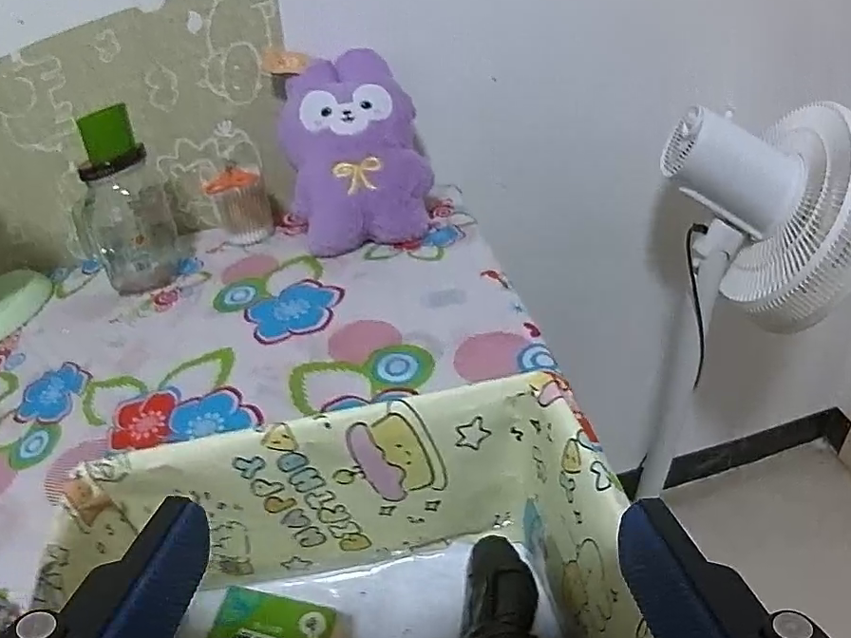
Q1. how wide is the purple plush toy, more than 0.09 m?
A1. Yes.

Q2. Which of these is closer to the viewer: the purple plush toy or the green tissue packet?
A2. The green tissue packet.

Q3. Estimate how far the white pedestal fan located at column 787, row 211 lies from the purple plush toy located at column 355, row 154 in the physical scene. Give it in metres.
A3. Approximately 0.467 m.

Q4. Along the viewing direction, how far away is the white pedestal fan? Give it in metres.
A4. Approximately 0.536 m.

